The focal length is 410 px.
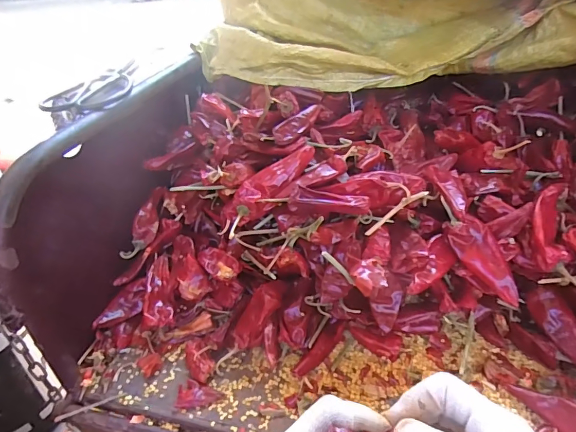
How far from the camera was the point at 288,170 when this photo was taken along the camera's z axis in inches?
16.86

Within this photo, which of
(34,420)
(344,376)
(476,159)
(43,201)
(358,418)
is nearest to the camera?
(358,418)

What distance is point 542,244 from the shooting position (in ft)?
1.19

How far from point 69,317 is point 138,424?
5.89 inches

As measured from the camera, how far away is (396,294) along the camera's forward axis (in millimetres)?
404

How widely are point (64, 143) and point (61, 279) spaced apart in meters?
0.14

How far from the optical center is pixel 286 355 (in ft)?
1.37

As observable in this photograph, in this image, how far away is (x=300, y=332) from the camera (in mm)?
402

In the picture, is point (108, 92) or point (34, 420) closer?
point (108, 92)

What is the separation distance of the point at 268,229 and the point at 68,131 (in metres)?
0.22

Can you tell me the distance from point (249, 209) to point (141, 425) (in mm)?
228

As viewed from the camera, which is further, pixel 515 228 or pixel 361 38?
pixel 361 38

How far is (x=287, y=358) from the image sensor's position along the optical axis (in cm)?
41.7

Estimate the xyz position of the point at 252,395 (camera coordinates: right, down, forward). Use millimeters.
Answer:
(-34, 172, 389)

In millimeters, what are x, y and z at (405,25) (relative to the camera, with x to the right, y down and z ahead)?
(160, -260, 556)

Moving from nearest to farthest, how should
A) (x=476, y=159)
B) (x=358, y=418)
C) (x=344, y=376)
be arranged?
(x=358, y=418), (x=344, y=376), (x=476, y=159)

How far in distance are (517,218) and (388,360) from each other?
0.19m

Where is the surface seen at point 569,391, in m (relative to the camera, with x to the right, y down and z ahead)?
(0.244, 0.152, 0.353)

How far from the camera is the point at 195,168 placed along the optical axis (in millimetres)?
545

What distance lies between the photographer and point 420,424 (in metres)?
0.24

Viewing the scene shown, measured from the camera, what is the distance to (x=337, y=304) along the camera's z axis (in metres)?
0.41

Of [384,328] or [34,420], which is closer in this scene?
[384,328]

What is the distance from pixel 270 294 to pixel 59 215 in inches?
8.54
